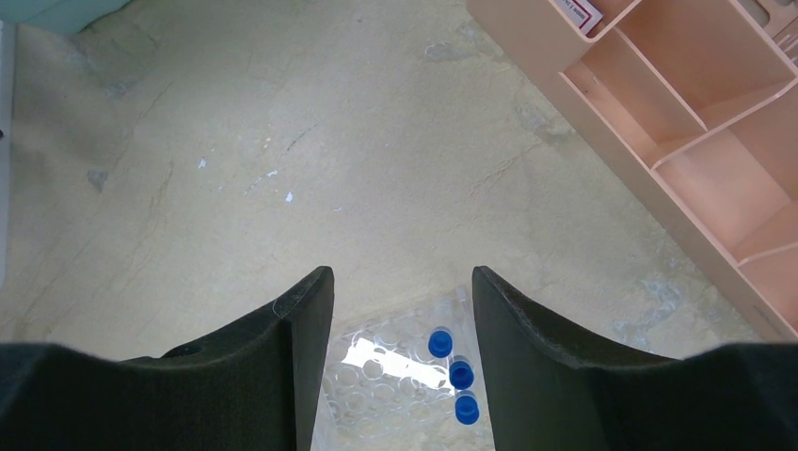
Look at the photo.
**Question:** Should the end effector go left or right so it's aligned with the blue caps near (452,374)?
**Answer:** It's right for the blue caps near (452,374).

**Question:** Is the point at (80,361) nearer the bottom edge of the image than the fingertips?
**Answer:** Yes.

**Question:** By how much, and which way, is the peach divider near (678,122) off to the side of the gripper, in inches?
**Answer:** Roughly 6.3 inches to the right.

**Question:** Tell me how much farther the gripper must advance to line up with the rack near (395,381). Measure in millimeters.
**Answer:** 23 millimeters ahead.

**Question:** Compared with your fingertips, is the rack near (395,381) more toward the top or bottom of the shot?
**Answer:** The rack near (395,381) is closer to the bottom edge than the fingertips.

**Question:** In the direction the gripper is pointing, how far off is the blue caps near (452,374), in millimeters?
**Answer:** Still 23 millimeters.

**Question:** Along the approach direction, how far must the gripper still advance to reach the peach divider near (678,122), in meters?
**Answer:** 0.117 meters more.

